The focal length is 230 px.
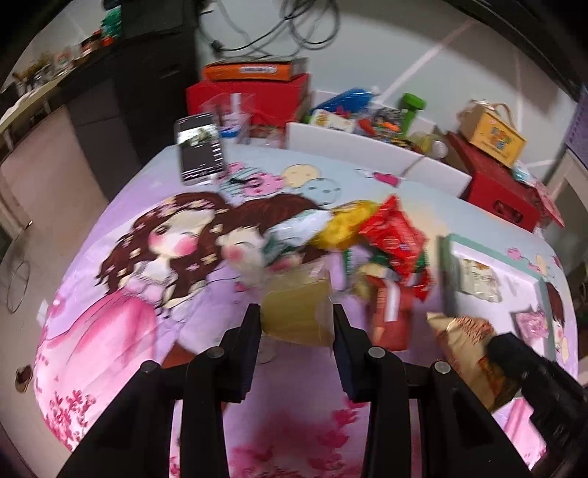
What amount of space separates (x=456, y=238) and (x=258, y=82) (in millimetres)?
534

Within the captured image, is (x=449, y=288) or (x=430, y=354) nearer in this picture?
(x=430, y=354)

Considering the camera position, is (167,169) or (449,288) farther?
(167,169)

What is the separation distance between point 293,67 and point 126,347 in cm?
62.0

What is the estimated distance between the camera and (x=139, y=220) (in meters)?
0.271

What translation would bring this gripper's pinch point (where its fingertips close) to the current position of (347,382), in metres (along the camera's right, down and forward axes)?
(0.021, 0.014, -0.057)

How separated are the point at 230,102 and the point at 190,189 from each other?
12.51 inches

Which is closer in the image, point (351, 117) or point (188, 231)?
point (188, 231)

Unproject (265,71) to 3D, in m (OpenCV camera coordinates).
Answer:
(-0.064, -0.431, 0.407)

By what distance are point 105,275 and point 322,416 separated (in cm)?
30.7

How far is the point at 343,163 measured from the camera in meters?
0.378

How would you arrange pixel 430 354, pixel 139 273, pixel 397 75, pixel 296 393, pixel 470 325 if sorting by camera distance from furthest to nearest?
pixel 397 75 → pixel 139 273 → pixel 430 354 → pixel 296 393 → pixel 470 325

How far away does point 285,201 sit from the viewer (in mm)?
311

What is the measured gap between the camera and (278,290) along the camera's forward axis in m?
0.113

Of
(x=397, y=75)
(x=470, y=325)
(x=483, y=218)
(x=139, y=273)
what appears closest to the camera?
(x=470, y=325)

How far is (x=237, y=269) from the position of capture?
24.4cm

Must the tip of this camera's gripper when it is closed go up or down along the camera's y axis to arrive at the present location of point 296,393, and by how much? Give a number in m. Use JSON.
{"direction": "down", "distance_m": 0.094}

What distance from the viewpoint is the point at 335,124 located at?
469 mm

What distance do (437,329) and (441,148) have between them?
471 mm

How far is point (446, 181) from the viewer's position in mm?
385

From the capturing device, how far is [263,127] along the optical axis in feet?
1.719

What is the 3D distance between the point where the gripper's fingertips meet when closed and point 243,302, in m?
0.108

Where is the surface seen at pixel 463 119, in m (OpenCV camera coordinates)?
(0.544, -0.426, 0.469)

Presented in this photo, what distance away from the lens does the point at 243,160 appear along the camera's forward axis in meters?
0.369

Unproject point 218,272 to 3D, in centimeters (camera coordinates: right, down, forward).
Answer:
(-8.2, 2.1, 24.1)

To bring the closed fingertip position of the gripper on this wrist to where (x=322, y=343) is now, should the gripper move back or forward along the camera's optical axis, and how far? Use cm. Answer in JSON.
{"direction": "back", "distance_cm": 2.9}

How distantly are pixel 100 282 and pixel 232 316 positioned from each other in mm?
196
